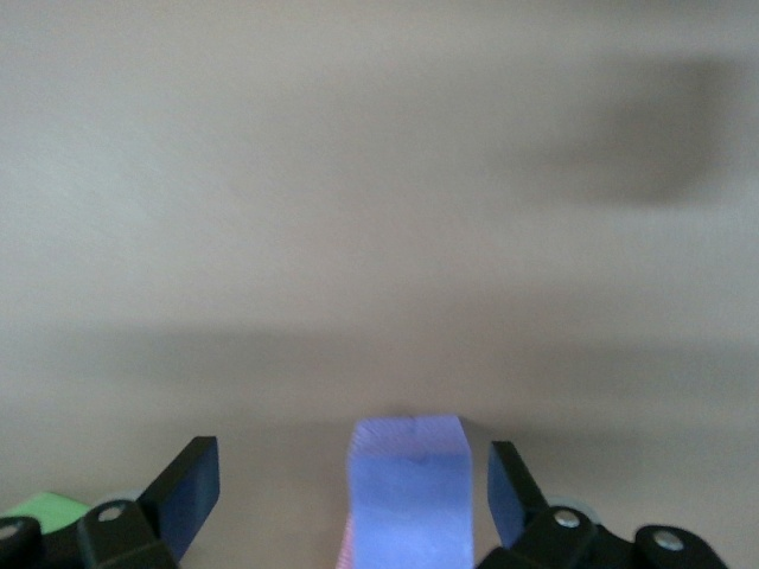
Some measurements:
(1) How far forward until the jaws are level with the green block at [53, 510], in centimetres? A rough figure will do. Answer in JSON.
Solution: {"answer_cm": 11}
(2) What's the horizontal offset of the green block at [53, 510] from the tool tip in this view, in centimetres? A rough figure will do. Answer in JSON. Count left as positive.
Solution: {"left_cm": 19}
